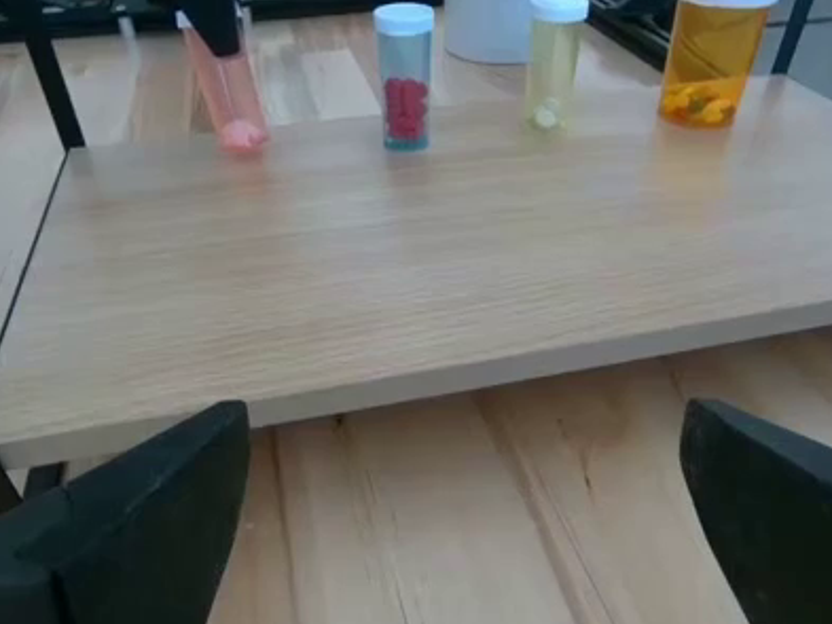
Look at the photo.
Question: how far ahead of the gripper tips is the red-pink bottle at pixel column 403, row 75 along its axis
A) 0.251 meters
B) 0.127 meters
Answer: A

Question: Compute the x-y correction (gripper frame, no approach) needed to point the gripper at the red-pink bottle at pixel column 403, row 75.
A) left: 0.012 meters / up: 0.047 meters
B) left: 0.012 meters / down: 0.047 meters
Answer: A

